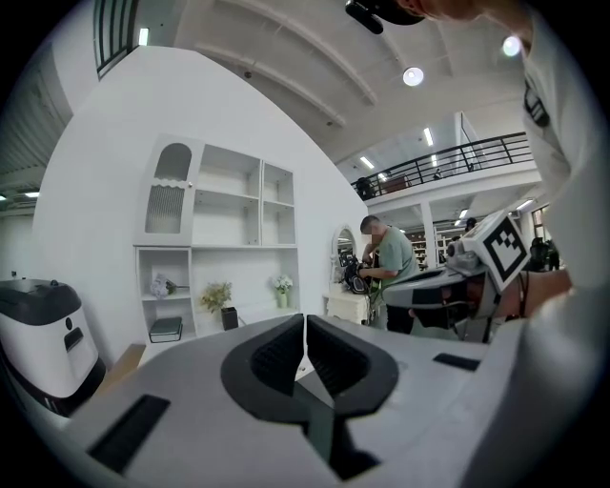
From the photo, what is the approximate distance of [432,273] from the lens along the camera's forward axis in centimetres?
17.0

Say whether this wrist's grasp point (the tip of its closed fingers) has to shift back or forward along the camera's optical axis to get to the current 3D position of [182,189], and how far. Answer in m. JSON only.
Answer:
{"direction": "forward", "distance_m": 0.488}

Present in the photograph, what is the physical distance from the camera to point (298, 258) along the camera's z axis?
1.074 m

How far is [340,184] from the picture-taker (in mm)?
2080

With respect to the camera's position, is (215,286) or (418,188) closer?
(215,286)

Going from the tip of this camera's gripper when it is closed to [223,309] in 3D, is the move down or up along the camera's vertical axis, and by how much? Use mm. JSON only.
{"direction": "down", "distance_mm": 366}

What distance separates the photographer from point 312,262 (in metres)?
1.499

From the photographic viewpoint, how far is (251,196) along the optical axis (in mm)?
879

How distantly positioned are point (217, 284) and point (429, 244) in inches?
174.41

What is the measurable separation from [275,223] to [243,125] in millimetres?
1011

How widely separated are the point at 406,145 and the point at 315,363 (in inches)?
253.24

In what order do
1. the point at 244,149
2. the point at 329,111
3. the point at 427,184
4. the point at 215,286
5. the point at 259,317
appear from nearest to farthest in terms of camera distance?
the point at 215,286 < the point at 259,317 < the point at 244,149 < the point at 427,184 < the point at 329,111

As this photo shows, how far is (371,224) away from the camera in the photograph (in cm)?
135.0

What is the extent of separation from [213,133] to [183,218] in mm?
832

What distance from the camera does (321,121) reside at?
13.625 ft

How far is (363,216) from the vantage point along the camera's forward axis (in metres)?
2.476

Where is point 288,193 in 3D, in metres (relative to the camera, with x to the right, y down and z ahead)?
(-0.140, -0.427, 1.155)

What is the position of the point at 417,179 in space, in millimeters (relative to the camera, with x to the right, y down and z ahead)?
(3386, -1939, 3453)

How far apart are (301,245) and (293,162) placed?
920mm

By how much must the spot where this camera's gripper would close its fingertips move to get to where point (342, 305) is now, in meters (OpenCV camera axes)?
(0.375, 0.576, 1.269)

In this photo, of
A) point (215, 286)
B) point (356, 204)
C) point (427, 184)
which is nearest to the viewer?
point (215, 286)

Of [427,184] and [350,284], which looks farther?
[427,184]

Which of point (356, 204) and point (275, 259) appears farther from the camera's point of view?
point (356, 204)

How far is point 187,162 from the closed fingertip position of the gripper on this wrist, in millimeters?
1011

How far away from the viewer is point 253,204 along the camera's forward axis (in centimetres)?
98.1

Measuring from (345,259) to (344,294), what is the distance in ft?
1.339

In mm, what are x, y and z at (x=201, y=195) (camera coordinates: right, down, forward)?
(-631, -295, 743)
